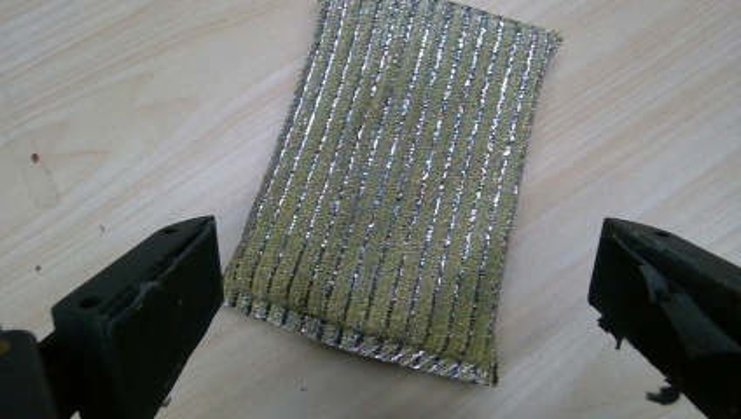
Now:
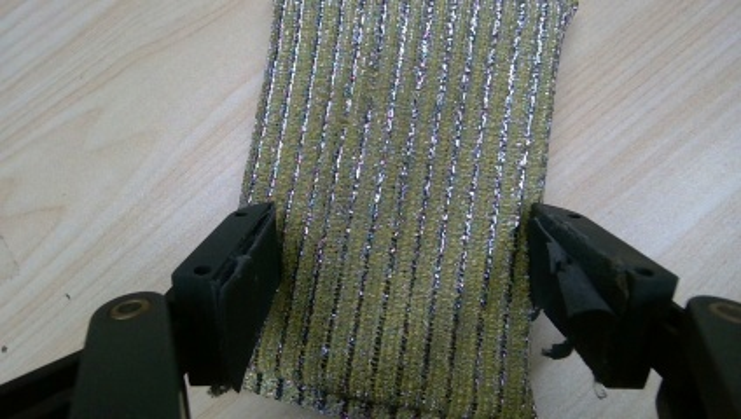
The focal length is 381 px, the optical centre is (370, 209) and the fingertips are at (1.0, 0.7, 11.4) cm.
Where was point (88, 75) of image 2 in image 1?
[144, 45]
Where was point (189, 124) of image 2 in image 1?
[228, 96]
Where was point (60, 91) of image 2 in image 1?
[117, 55]
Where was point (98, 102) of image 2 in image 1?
[151, 68]
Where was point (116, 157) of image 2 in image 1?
[160, 116]
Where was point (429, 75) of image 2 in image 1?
[440, 76]
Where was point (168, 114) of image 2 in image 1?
[211, 85]
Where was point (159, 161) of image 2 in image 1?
[199, 123]
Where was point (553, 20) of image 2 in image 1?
[540, 48]
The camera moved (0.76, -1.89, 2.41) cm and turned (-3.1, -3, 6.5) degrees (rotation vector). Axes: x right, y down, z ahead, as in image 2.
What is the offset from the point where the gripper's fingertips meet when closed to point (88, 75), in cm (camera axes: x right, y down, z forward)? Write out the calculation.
Same point in image 1: (144, 45)
Lens distortion: small
Corrected for the turn = (144, 45) rotated by (3.1, 3, -6.5) degrees = (147, 51)
Shift in x = 147 - 88 = 59 px
Pixels from centre = 147 - 370 = -223 px
Depth = (focal length * move right - pixels from centre * move ahead) / shift = (381 * 0.76 - (-223) * 2.41) / 59 = (289.56 - (-537.43)) / 59 = 826.99 / 59 = 14.0 cm
Right of the camera ~ -10.5 cm
Down from the camera ~ -5.0 cm
Offset = (right, down, depth) - fingertips = (-10.5, -5.0, 14.0) - (1.0, 0.7, 11.4) = (-11.5, -5.7, 2.6) cm
Would the fingertips close on that exact spot? no
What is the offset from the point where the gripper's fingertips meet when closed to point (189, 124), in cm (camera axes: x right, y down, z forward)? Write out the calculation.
Same point in image 1: (228, 96)
Lens distortion: small
Corrected for the turn = (228, 96) rotated by (3.1, 3, -6.5) degrees = (235, 91)
Shift in x = 235 - 189 = 46 px
Pixels from centre = 235 - 370 = -135 px
Depth = (focal length * move right - pixels from centre * move ahead) / shift = (381 * 0.76 - (-135) * 2.41) / 46 = (289.56 - (-325.35)) / 46 = 614.91 / 46 = 13.4 cm
Right of the camera = (x - centre x) * depth / focal length = (189 - 370) * 13.4 / 381 = -6.4 cm
Down from the camera = (y - centre y) * depth / focal length = (124 - 209) * 13.4 / 381 = -3.0 cm
Offset = (right, down, depth) - fingertips = (-6.4, -3.0, 13.4) - (1.0, 0.7, 11.4) = (-7.4, -3.7, 2.0) cm
Would the fingertips close on that exact spot? no
